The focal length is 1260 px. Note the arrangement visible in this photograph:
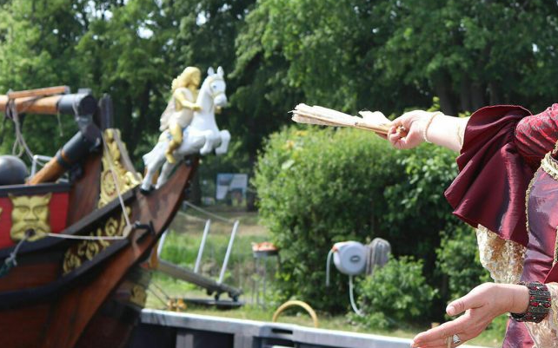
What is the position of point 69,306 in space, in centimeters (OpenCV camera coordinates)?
(-210, 134, 1262)

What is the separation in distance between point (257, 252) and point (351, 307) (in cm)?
193

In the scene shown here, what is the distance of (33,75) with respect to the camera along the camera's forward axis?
3135 centimetres

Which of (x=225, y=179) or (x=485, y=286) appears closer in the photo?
(x=485, y=286)

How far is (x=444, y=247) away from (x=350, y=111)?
15.3m

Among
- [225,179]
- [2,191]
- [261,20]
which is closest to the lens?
[2,191]

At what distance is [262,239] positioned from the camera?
25934 mm

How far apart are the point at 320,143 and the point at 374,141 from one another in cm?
65

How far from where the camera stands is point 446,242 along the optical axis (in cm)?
1363

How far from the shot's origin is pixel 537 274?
2699 mm

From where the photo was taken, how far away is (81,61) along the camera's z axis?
109ft

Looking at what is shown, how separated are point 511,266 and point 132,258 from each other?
31.3 feet

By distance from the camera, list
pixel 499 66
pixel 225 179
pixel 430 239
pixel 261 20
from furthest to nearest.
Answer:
1. pixel 225 179
2. pixel 261 20
3. pixel 499 66
4. pixel 430 239

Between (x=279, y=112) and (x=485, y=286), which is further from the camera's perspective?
(x=279, y=112)

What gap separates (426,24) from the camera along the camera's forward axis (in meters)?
25.5

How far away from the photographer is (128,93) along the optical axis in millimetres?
34315

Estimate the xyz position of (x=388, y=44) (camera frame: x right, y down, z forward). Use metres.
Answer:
(2.27, -2.69, 26.11)

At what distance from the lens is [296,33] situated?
92.9 ft

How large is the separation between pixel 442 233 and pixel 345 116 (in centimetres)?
1071

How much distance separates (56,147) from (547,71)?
13.4 meters

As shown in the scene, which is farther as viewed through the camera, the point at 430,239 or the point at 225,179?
the point at 225,179

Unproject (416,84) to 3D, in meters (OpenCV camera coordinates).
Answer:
(2.95, -1.92, 26.87)

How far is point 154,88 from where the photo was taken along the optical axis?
114ft
